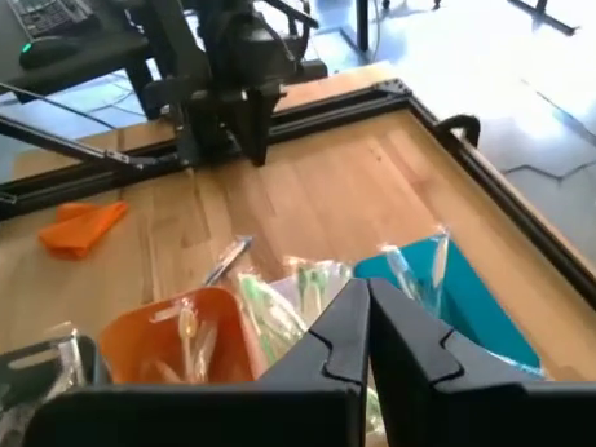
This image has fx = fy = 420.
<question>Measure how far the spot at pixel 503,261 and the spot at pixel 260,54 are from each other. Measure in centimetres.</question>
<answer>approximately 39.4 cm</answer>
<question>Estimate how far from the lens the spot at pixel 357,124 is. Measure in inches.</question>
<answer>approximately 30.4 in</answer>
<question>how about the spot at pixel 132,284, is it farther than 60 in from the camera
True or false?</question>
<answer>false</answer>
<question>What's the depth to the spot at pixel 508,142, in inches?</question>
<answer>approximately 76.8 in</answer>
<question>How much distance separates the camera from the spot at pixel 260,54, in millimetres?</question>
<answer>approximately 365 mm</answer>
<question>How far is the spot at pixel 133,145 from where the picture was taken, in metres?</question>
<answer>approximately 0.805 m</answer>
